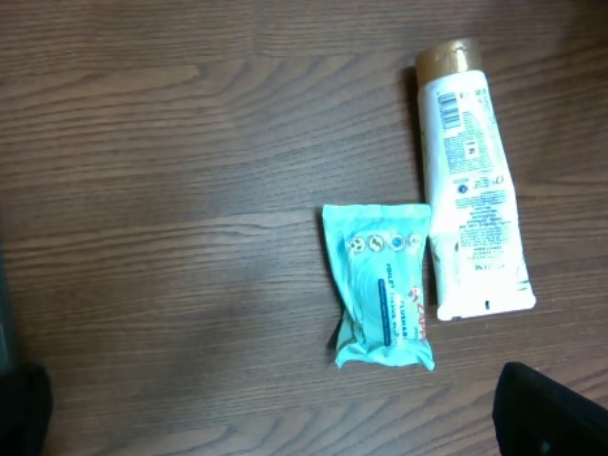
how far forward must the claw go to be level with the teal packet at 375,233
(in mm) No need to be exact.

221 mm.

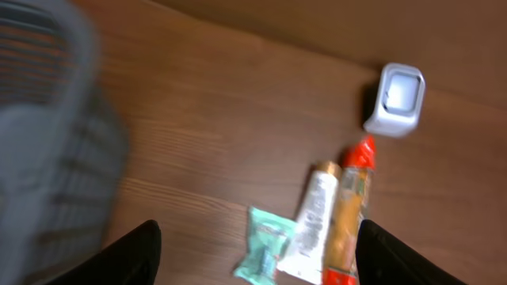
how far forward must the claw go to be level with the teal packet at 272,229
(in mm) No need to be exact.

275 mm.

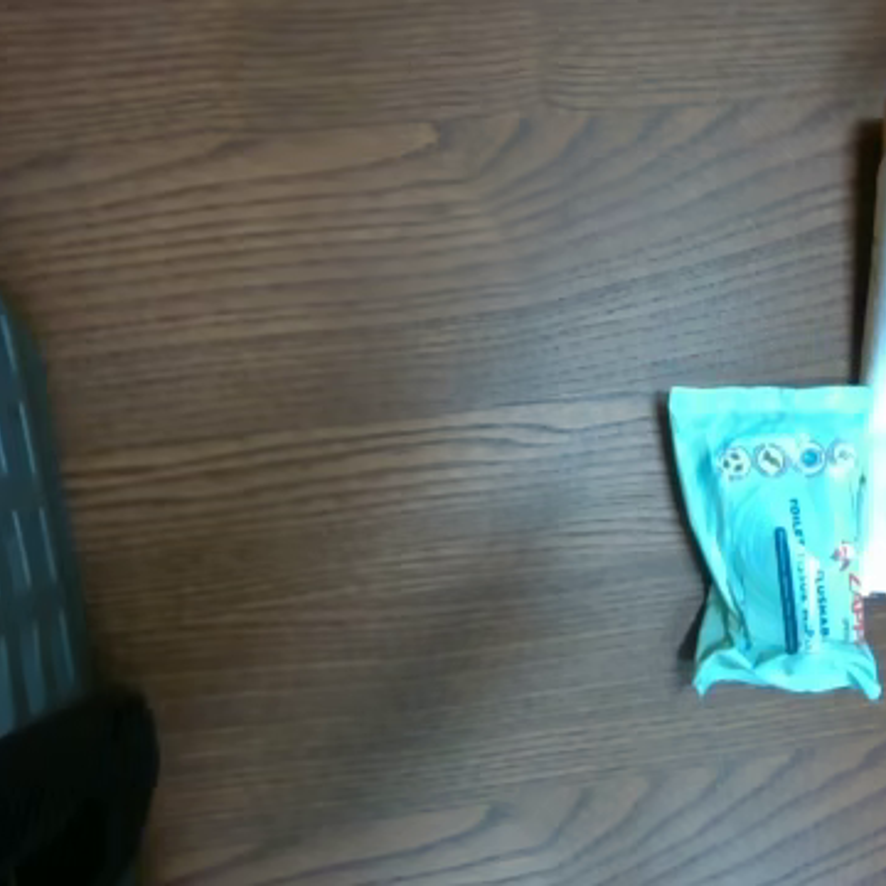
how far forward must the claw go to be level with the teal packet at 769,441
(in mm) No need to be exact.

221 mm.

